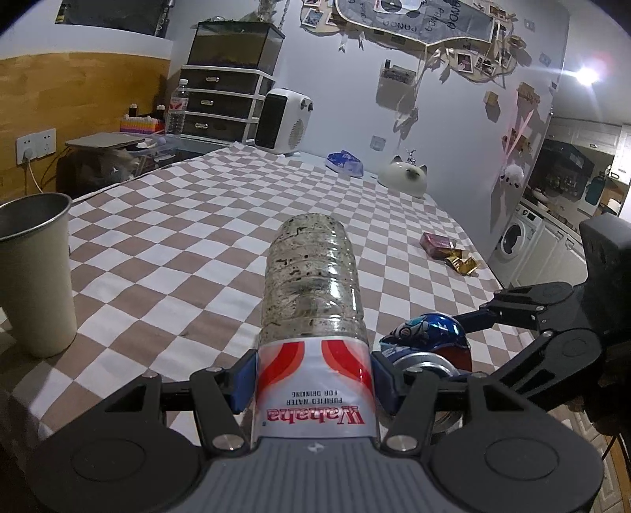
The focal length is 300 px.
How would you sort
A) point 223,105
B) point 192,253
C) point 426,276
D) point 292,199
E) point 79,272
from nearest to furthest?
point 79,272
point 192,253
point 426,276
point 292,199
point 223,105

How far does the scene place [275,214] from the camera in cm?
48.5

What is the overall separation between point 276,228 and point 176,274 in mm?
192

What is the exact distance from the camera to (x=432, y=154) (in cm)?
105.6

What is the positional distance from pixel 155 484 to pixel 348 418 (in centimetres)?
6.9

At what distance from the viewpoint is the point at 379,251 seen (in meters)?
0.47

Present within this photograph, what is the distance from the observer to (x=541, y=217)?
2.20 metres

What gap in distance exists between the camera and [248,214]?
1.494 ft

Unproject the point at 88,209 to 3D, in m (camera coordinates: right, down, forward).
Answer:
(-0.346, -0.121, 0.338)

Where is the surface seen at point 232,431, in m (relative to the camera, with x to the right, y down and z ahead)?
(-0.021, 0.036, 0.067)

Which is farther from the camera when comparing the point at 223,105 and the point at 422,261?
the point at 223,105

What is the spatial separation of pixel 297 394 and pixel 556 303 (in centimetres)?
21.3

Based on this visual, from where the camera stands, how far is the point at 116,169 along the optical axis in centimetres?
70.0

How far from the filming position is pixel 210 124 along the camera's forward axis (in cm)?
91.6

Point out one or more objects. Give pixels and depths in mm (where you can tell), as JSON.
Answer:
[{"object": "clear plastic water bottle", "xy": [311, 283]}, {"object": "blue bag", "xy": [345, 163], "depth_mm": 920}, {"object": "can", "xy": [428, 335], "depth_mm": 213}, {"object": "metal cup", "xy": [36, 272]}, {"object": "cat-shaped bowl", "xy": [404, 179], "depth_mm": 931}, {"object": "checkered tablecloth", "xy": [197, 244], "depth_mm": 344}]

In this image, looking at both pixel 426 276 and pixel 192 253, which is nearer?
pixel 192 253

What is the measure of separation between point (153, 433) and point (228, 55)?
1.19 meters

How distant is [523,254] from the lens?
7.816 feet
